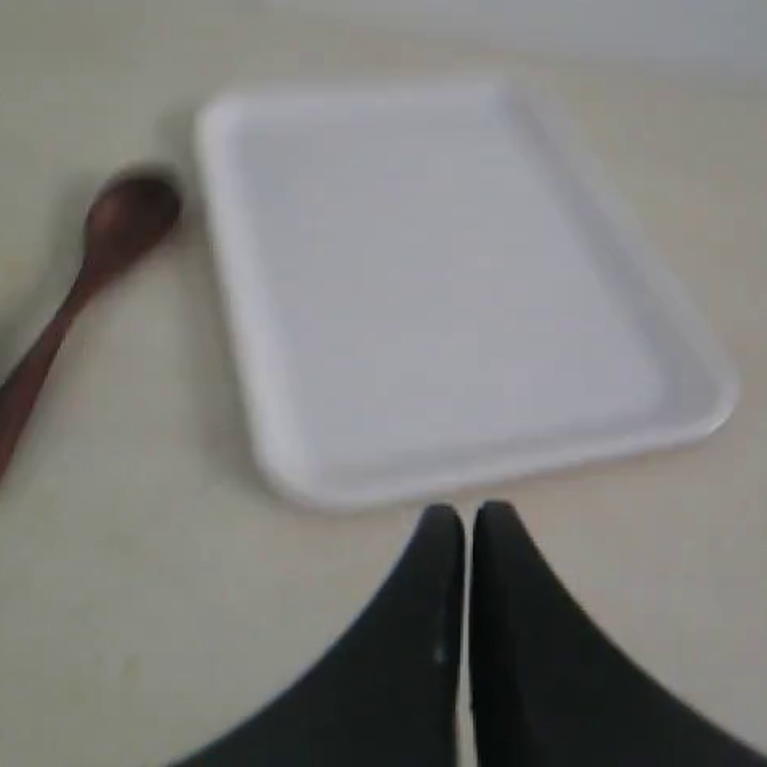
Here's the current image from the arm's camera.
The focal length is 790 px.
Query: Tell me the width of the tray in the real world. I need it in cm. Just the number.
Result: 19.5
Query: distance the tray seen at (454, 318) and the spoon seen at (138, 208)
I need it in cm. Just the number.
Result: 14.9
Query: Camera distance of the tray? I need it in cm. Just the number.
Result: 34.3
